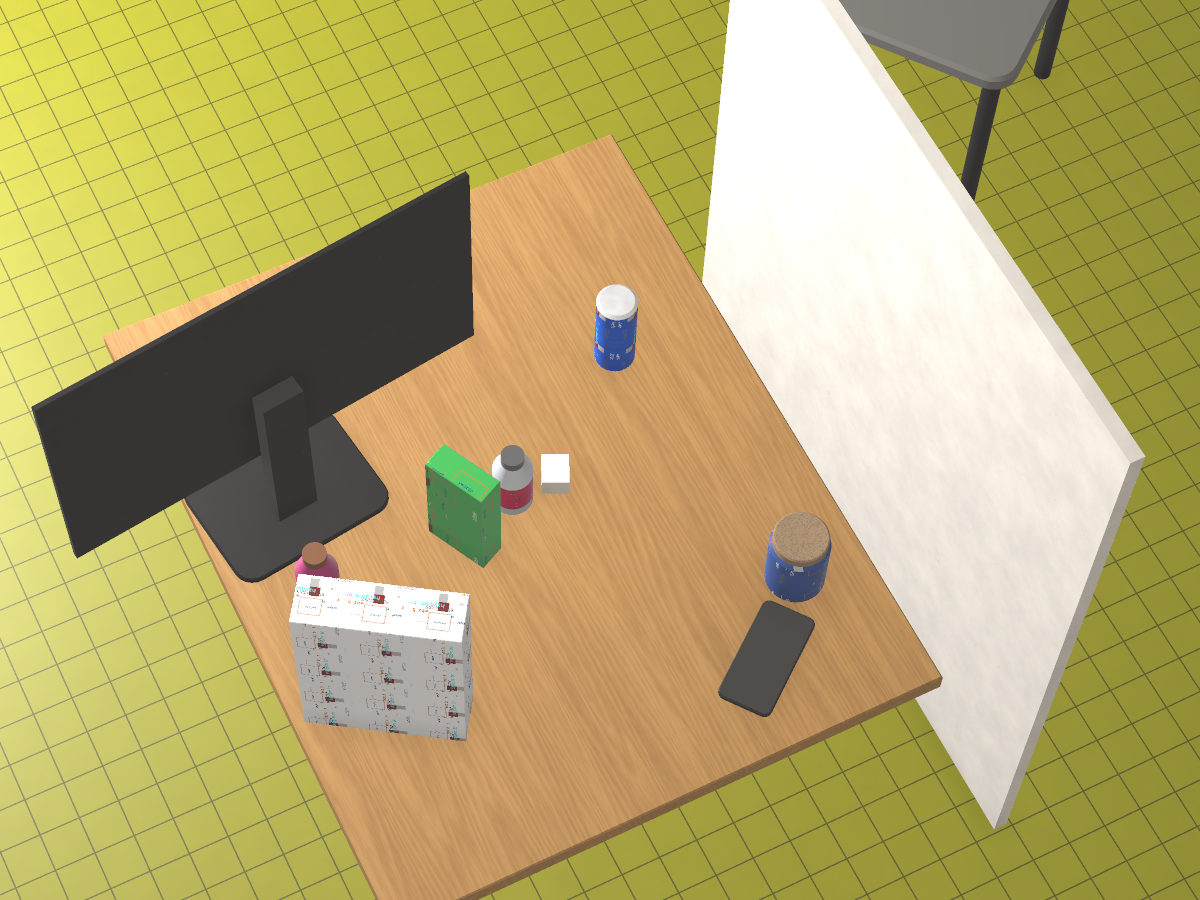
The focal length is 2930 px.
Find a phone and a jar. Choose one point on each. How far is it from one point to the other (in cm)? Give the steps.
Phone: at (766, 658), depth ≈ 358.1 cm
Jar: at (797, 557), depth ≈ 353.6 cm
Offset in the image plane ≈ 13.0 cm
Depth offset = 358.1 - 353.6 = 4.5 cm
Total distance = √(offset in the image plane² + depth offset²) = √(13.0² + 4.5²) = 13.8 cm
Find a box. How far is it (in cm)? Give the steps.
Location: (383, 656)
Edges: (293, 646), (471, 668)
Size in the image = √((471 - 293)² + (668 - 646)²) = 179 px
True size ≈ 20.5 cm
Distance from the camera = focal length · true size / size in the image = 2930 · 20.5 / 179 = 335.6 cm
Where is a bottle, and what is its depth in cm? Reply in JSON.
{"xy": [514, 479], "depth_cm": 360.9}
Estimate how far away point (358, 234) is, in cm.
329.7
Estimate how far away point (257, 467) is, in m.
3.693
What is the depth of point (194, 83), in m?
4.810
